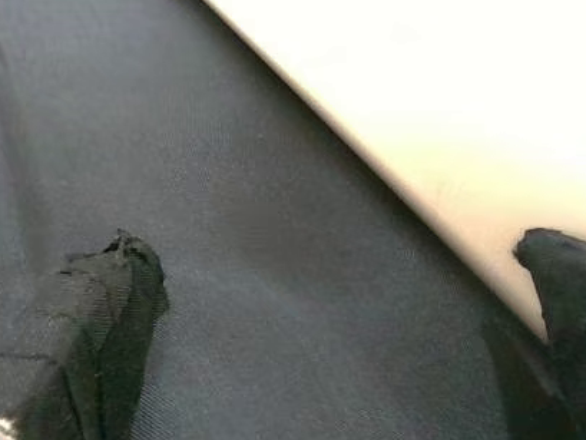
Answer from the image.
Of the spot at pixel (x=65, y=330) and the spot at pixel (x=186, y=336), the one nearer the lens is the spot at pixel (x=65, y=330).
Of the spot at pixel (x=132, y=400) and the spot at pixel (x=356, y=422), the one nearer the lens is the spot at pixel (x=132, y=400).
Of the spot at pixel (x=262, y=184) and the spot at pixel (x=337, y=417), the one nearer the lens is the spot at pixel (x=337, y=417).
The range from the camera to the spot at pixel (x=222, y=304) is 12.6 centimetres.
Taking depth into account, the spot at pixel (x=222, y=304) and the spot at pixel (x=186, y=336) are 1.1 centimetres apart.
